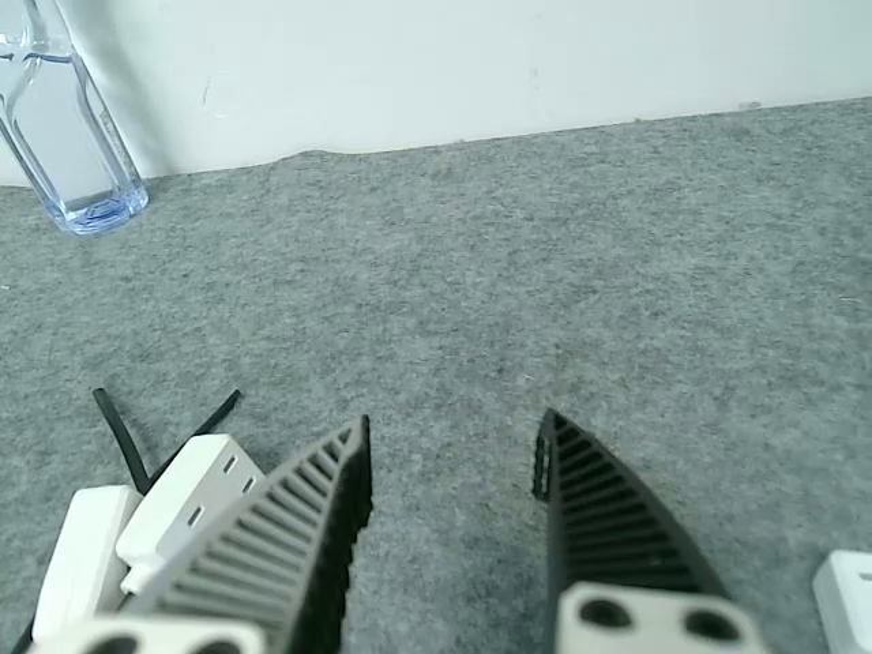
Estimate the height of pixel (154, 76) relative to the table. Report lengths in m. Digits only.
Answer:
0.066
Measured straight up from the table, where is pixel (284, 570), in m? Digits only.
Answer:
0.120
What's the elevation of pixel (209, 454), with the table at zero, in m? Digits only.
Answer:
0.032
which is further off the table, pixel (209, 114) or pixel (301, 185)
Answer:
pixel (209, 114)
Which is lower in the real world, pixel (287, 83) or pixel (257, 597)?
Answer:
pixel (287, 83)
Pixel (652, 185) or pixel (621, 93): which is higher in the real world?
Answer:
pixel (621, 93)
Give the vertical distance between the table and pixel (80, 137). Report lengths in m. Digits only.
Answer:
0.055
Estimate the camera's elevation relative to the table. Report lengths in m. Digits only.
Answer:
0.198
